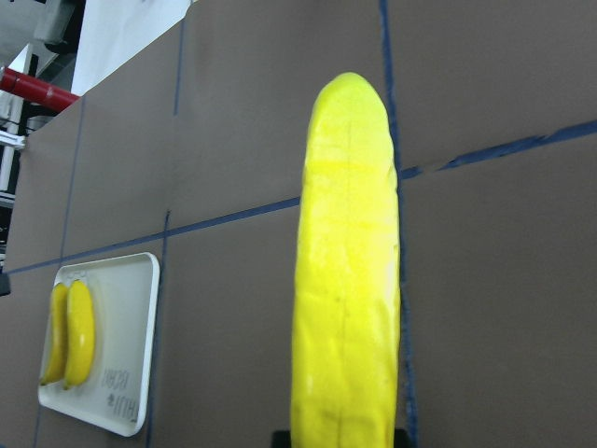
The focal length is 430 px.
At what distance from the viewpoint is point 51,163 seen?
109.2 centimetres

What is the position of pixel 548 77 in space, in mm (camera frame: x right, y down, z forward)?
(201, -118, 348)

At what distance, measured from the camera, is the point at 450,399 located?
0.347m

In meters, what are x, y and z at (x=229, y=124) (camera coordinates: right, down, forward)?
(-0.102, -0.141, 0.621)

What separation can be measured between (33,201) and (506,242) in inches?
46.26

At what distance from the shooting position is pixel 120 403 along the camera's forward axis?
2.166 feet

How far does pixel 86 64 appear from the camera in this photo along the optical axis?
1.355m

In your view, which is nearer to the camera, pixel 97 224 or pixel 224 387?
pixel 224 387

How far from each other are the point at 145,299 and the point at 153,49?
0.483 metres

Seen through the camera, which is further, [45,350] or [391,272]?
[45,350]

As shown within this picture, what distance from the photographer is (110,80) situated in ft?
3.104

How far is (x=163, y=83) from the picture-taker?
0.778m

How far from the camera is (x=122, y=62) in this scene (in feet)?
3.846

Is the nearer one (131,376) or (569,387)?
(569,387)

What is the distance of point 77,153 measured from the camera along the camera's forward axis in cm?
98.6

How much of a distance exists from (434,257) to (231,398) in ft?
0.969

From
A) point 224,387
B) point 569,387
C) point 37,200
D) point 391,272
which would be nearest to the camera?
point 391,272

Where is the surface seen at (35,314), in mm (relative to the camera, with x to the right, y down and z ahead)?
(-590, 205, 963)

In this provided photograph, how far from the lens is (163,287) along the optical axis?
25.53 inches

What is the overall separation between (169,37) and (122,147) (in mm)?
226

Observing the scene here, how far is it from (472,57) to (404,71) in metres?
0.069

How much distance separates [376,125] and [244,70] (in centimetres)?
52.1

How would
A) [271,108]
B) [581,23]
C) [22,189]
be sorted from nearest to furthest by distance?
[581,23], [271,108], [22,189]
